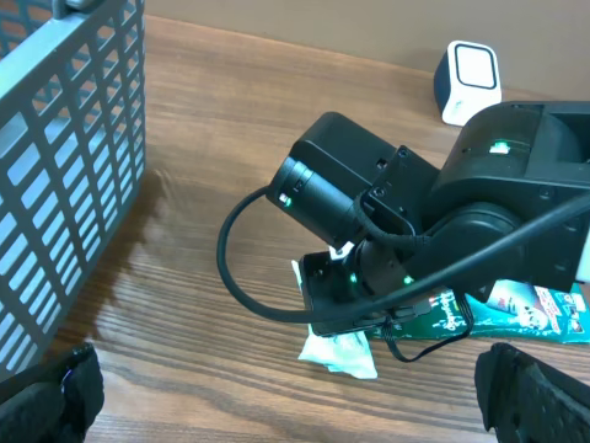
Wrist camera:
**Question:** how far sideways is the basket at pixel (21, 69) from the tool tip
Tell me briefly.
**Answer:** Maybe 14.5 cm to the left.

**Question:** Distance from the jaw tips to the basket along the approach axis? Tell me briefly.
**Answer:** About 15.3 cm.

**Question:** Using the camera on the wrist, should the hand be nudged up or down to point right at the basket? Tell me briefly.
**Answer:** Up, in its own frame.

